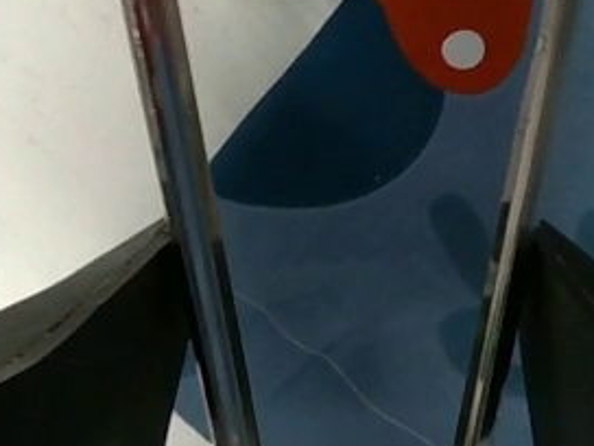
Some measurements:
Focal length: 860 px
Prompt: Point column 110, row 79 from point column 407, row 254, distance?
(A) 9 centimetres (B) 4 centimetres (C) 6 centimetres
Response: (A) 9 centimetres

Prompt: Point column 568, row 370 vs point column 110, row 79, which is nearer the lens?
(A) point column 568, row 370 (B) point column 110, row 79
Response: (A) point column 568, row 370

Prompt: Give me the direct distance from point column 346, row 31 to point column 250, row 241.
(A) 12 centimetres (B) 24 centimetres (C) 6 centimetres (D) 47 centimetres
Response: (C) 6 centimetres

